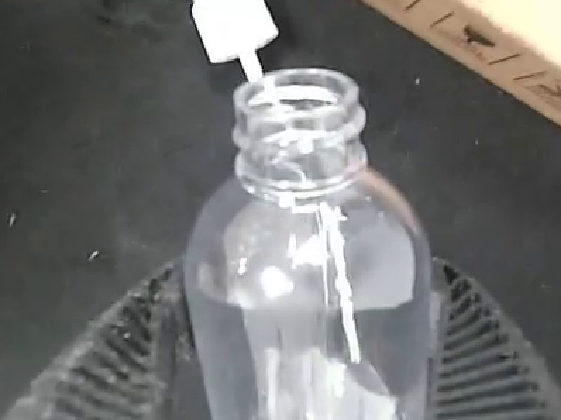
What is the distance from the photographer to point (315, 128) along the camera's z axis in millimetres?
107

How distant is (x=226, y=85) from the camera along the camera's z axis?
216 millimetres

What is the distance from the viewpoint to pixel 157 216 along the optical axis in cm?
21.9

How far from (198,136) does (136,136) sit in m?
0.021

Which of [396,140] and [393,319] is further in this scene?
[396,140]

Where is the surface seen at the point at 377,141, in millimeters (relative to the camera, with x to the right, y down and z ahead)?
(33, -24, 220)

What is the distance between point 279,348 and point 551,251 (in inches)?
5.93

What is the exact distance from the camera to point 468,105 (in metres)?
0.221

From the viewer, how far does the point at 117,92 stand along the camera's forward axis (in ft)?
0.706

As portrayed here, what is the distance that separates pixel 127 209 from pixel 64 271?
30mm

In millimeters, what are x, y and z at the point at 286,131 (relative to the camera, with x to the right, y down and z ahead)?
(1, -13, 107)

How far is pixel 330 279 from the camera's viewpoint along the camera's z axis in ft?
0.359

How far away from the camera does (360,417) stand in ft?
0.375

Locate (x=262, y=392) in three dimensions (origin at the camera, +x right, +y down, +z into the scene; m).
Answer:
(-0.003, 0.032, 0.114)

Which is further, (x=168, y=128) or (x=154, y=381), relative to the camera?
(x=168, y=128)

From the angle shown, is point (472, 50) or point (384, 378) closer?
point (384, 378)

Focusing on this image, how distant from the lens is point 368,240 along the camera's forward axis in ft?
0.366

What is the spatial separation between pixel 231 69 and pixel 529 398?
154 mm

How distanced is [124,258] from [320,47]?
9.8cm

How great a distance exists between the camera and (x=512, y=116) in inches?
8.75

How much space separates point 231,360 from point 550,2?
17.5cm
